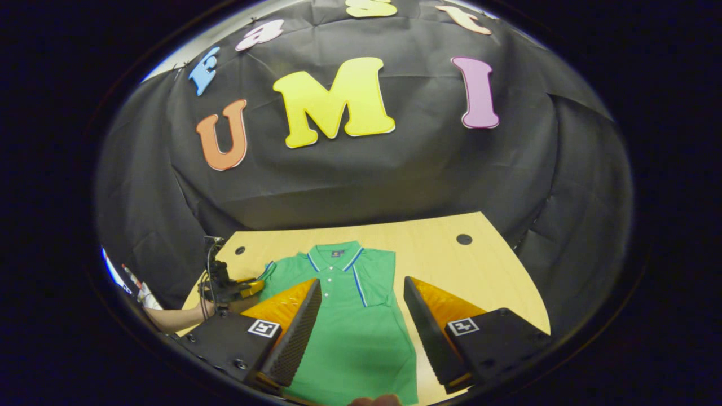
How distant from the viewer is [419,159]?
55.1cm

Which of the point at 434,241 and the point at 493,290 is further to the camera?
the point at 434,241

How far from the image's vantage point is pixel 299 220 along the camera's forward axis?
704mm

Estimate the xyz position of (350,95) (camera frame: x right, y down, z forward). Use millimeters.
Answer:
(-37, -386, 457)

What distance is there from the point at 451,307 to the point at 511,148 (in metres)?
0.709

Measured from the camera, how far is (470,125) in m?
0.458

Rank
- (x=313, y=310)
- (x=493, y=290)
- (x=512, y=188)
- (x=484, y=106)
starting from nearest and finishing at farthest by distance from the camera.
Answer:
1. (x=313, y=310)
2. (x=493, y=290)
3. (x=484, y=106)
4. (x=512, y=188)

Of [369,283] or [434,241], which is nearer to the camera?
[369,283]

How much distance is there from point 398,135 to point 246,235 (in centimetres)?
81.0

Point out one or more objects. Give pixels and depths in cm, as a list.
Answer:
- shirt (350, 321): 33.7 cm

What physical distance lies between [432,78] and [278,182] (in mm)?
671

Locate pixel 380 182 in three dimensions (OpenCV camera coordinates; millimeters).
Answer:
(61, -93, 603)

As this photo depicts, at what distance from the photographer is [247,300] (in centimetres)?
39.4

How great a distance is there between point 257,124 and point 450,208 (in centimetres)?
80.1

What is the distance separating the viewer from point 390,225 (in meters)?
0.671

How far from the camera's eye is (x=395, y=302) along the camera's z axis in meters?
0.373

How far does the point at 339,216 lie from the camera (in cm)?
68.9

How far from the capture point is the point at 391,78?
16.37 inches
